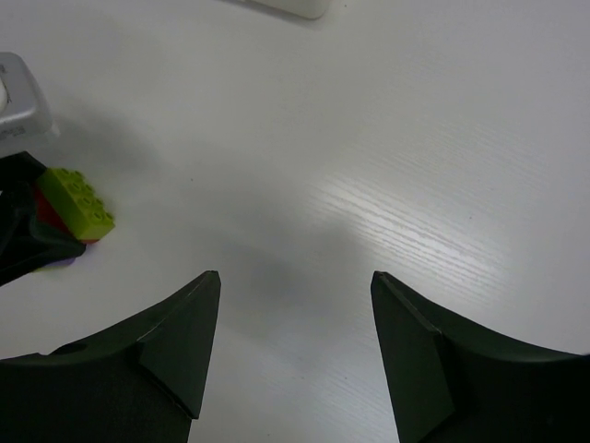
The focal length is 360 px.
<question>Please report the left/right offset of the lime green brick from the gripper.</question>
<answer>Left: 183 mm</answer>
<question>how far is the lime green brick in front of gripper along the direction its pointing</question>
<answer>130 mm</answer>
